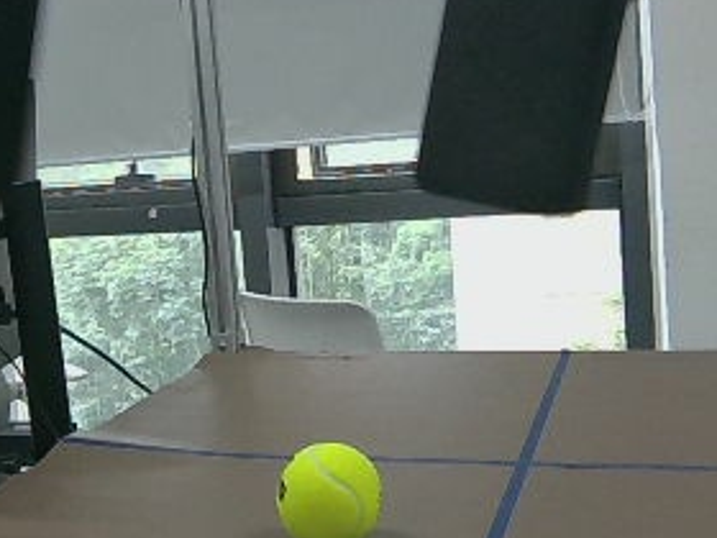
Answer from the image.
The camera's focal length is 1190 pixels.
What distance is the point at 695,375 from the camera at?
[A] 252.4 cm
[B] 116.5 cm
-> [B]
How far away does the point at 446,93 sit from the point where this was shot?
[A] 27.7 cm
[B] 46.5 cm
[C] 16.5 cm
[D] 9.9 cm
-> [C]
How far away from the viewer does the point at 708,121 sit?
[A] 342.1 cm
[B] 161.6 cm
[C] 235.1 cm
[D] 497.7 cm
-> [C]
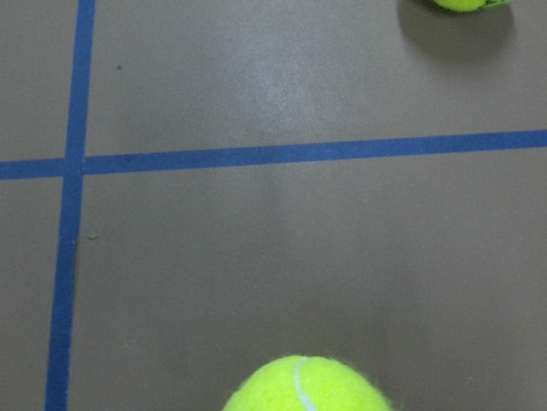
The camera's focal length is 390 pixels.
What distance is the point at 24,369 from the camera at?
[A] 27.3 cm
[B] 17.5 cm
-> [B]
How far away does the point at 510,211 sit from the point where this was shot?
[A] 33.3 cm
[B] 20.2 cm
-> [B]
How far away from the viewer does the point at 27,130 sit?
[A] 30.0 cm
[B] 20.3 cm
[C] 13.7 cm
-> [B]
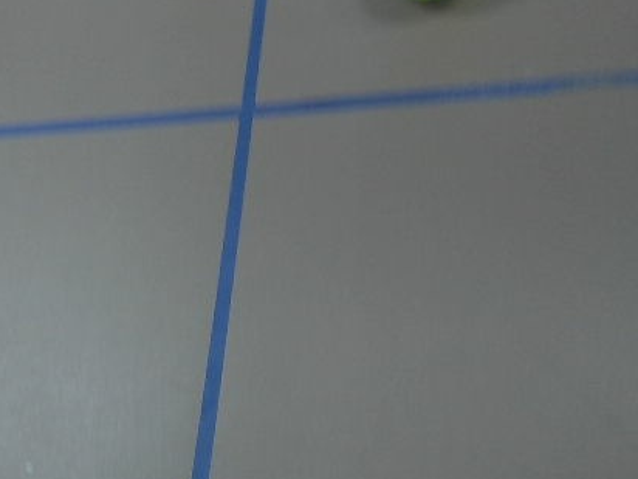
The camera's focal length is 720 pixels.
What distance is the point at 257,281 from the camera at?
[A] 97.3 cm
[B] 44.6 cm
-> [B]
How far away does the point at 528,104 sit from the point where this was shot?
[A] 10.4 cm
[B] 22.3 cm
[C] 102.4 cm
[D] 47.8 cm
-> [D]
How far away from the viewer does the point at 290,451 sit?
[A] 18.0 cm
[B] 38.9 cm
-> [B]
